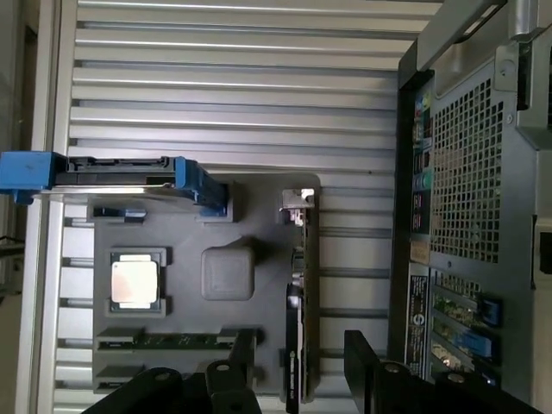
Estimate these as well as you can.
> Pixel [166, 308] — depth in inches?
12.3
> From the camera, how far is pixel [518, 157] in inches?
6.9
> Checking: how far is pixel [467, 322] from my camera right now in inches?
8.9
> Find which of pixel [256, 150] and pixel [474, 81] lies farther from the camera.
pixel [256, 150]
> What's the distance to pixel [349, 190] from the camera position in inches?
13.1
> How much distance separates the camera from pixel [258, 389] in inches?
12.5
